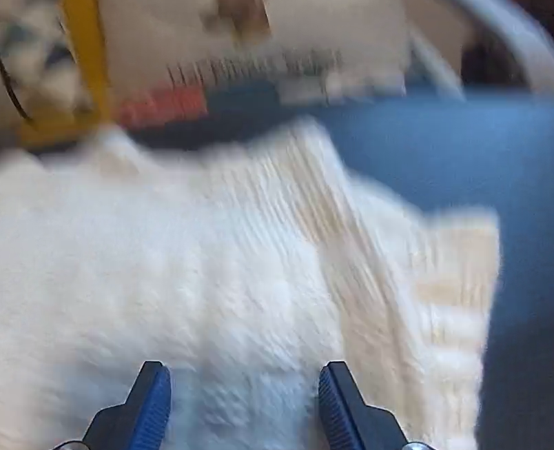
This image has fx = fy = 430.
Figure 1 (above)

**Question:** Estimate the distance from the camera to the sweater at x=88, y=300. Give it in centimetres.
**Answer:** Roughly 14.6 cm

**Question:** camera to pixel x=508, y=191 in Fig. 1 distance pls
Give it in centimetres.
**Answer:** Roughly 20.0 cm

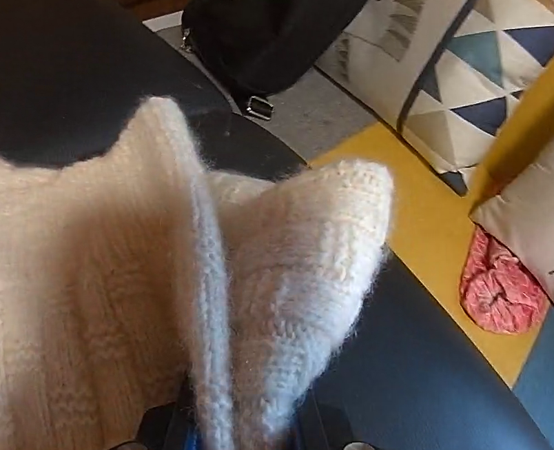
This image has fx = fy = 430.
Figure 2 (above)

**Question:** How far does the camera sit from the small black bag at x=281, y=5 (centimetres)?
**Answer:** Roughly 49.7 cm

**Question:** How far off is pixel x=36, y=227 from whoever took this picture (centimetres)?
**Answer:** Roughly 14.5 cm

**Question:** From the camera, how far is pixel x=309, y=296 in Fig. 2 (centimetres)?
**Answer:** Roughly 10.7 cm

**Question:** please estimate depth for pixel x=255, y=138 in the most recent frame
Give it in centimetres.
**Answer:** Roughly 26.2 cm

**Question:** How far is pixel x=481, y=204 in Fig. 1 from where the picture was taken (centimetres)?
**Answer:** Roughly 19.4 cm

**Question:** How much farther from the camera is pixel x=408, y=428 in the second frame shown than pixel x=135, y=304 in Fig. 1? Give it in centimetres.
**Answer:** 3.5 cm

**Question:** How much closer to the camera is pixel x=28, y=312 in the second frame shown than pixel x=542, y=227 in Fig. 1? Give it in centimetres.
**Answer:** 5.9 cm

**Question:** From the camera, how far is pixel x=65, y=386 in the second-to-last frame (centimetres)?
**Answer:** Roughly 12.1 cm

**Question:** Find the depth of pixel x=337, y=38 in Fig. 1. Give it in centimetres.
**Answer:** Roughly 60.9 cm

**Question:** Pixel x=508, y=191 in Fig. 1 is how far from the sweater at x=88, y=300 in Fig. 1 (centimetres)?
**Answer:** Roughly 20.6 cm

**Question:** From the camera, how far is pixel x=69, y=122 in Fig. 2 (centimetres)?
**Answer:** Roughly 23.7 cm

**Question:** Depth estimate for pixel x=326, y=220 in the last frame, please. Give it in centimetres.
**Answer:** Roughly 12.0 cm

